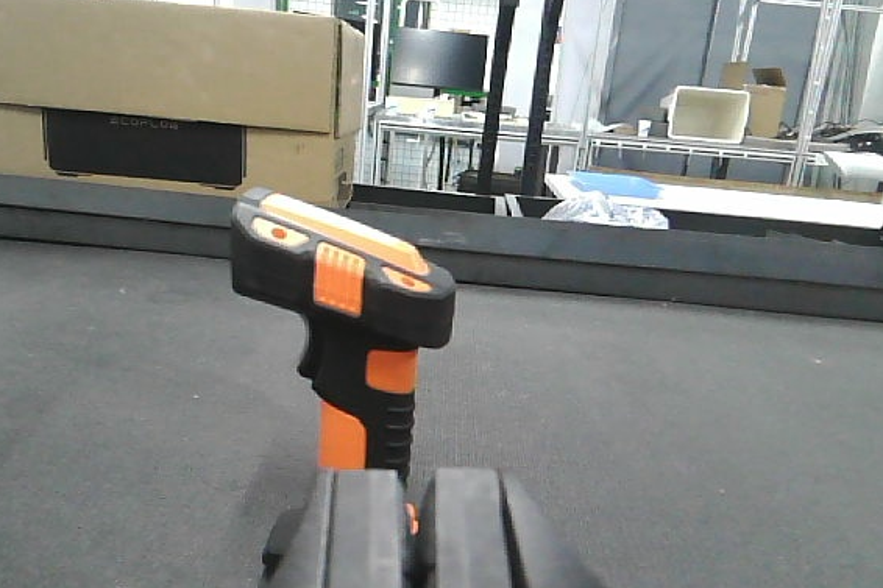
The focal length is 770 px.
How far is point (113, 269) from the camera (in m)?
0.870
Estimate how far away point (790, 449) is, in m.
0.560
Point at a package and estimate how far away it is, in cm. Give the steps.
Position in the image: (94, 88)
Edges: (137, 184), (156, 1)
Apparent size = sqrt((156 - 137)^2 + (184 - 1)^2) = 184 px
True size ≈ 21.4 cm
Depth = focal length * true size / apparent size = 770 * 21.4 / 184 = 89.6 cm
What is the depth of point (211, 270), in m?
0.900
